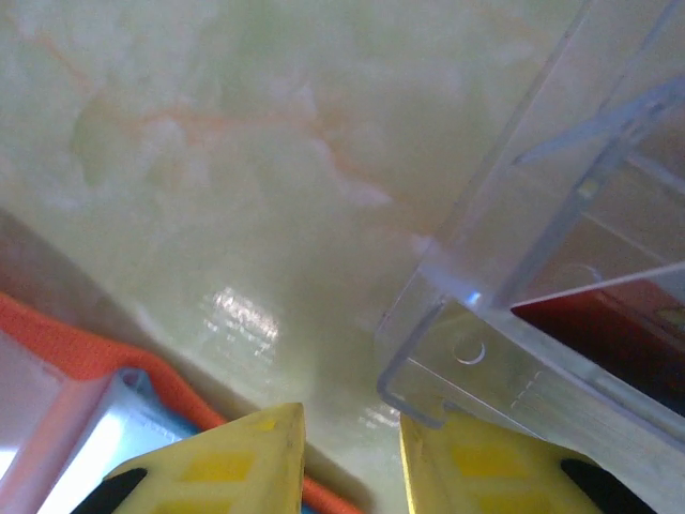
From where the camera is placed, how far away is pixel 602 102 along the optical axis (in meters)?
0.081

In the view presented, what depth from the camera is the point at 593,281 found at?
86 millimetres

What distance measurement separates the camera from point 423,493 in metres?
0.073

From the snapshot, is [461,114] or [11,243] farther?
[11,243]

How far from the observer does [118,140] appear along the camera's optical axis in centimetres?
9.7

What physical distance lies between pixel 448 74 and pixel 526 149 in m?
0.022

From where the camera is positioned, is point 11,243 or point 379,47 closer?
point 379,47

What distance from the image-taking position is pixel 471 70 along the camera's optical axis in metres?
0.083

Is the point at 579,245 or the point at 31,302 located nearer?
the point at 579,245

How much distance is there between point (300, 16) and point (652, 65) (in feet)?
0.227

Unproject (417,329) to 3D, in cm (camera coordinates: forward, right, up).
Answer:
(9.6, 1.7, -1.6)

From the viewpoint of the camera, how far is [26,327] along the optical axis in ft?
0.342

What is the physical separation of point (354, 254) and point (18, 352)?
0.292 ft

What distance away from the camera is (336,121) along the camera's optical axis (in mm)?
89

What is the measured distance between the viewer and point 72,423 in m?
0.101

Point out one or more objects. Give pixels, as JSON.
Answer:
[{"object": "clear box", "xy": [503, 365]}]

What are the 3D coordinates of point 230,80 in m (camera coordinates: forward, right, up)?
(0.090, -0.025, 0.039)
